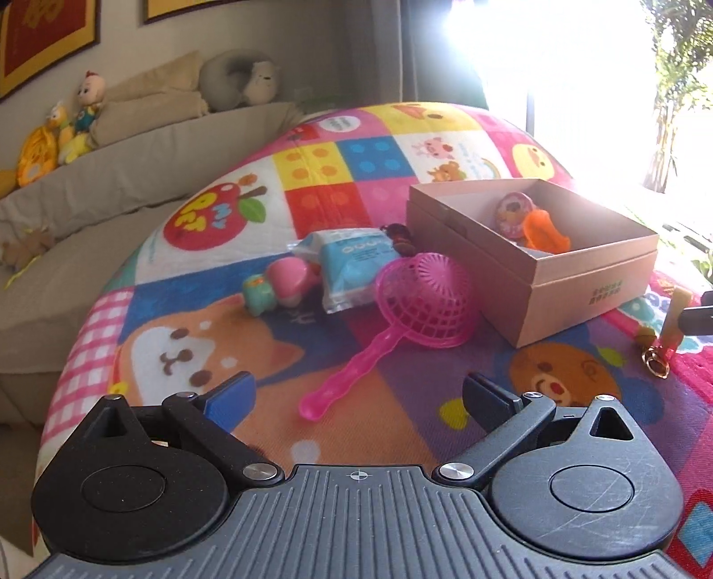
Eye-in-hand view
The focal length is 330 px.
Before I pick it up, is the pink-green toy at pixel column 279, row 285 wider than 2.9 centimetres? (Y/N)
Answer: Y
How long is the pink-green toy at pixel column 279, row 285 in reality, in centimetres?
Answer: 6.4 centimetres
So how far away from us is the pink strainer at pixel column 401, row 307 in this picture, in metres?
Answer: 0.224 metres
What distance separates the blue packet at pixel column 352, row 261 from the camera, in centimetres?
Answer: 25.6 centimetres
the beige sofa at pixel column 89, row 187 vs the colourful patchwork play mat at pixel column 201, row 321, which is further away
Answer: The beige sofa
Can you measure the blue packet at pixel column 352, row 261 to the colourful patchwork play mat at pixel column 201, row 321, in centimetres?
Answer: 14.3 centimetres
